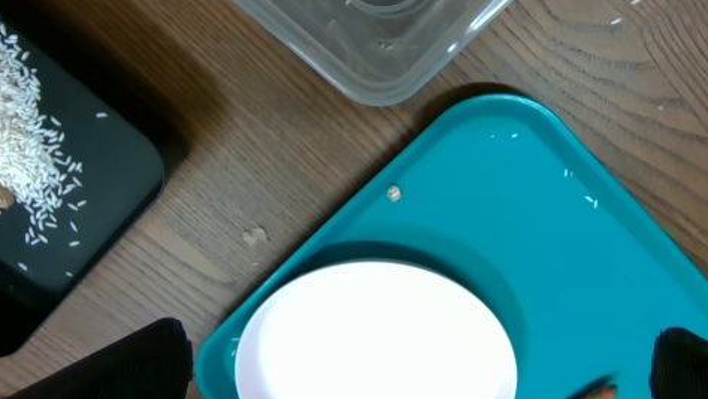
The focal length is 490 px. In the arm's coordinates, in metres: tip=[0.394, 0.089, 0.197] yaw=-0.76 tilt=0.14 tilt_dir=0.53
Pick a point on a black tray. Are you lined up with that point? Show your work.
Black tray: pixel (0, 298)
Where the gripper would land: (407, 124)
Offset right in the picture ≈ -0.262 m
Offset up in the picture ≈ -0.114 m
Picture right, in the arm's axes = (cos(yaw), sin(yaw)) = (cos(-0.76), sin(-0.76)) = (0.725, -0.689)
Picture up, in the arm's axes = (-sin(yaw), cos(yaw)) = (0.689, 0.725)
Move = offset right × picture right + offset up × picture up = -0.262 × (0.725, -0.689) + (-0.114) × (0.689, 0.725) = (-0.268, 0.098) m
Target = tip + move = (0.394, 0.089) + (-0.268, 0.098) = (0.126, 0.187) m
Length of the move = √((-0.268)² + 0.098²) = 0.285 m
Lined up (within 0.02 m)? 0.285 ≥ 0.02, so no
